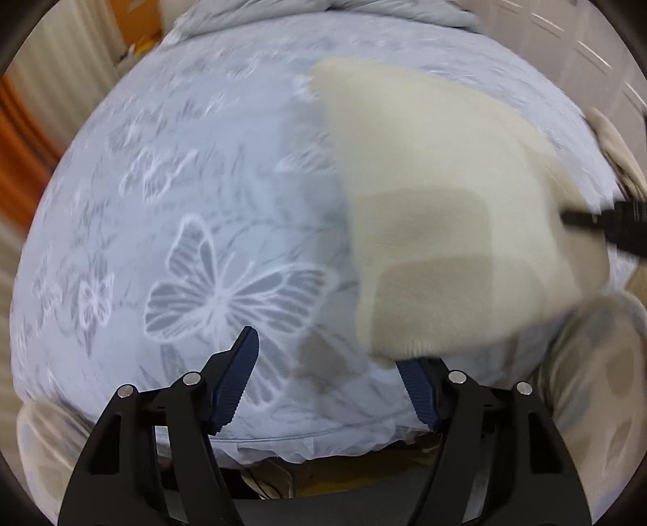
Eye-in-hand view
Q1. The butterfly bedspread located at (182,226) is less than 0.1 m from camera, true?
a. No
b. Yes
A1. a. No

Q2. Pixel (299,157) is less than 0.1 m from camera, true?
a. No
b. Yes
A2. a. No

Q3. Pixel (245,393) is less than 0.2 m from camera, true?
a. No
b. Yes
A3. b. Yes

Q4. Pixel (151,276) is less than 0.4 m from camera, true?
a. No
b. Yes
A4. b. Yes

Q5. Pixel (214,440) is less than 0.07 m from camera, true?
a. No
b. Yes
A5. a. No

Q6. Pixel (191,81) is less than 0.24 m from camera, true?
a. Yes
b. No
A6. b. No

